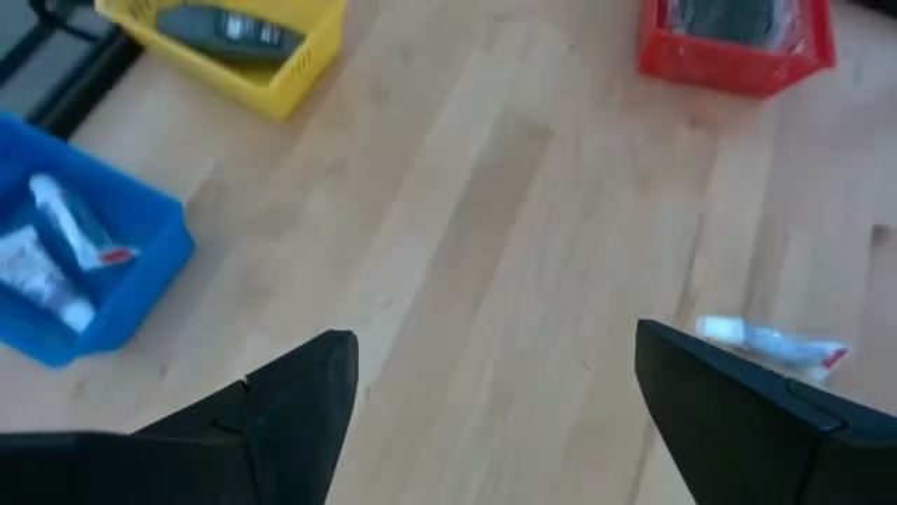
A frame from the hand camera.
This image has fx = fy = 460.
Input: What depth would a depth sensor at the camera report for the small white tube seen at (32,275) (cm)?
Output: 30.0 cm
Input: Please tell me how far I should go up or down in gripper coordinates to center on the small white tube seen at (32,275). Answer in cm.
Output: Down by 5.8 cm
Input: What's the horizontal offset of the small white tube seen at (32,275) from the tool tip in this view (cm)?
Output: Left by 29.1 cm
